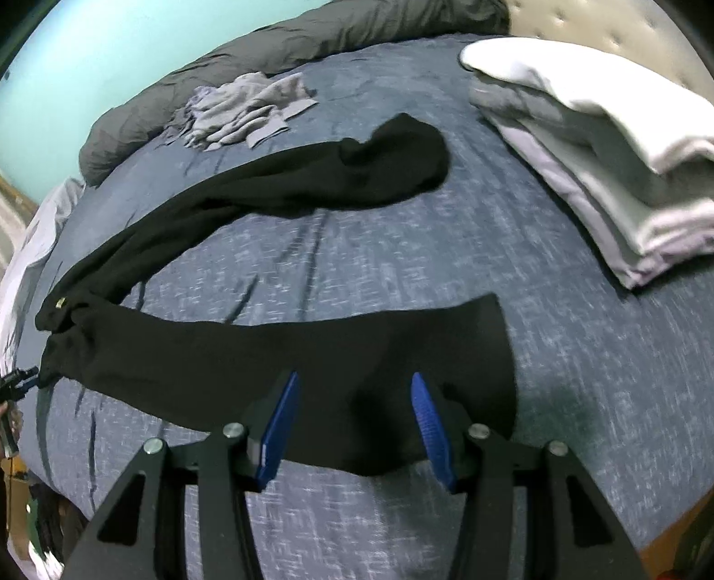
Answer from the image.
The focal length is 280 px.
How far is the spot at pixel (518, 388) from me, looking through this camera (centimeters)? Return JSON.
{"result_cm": 16}
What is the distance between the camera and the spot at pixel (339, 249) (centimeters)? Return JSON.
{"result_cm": 27}
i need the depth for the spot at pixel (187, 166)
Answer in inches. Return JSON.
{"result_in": 19}
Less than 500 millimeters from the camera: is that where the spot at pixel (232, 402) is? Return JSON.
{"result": true}
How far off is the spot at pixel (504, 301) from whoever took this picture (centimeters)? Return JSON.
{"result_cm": 19}
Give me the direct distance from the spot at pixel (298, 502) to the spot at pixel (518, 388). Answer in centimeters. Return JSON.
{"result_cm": 17}
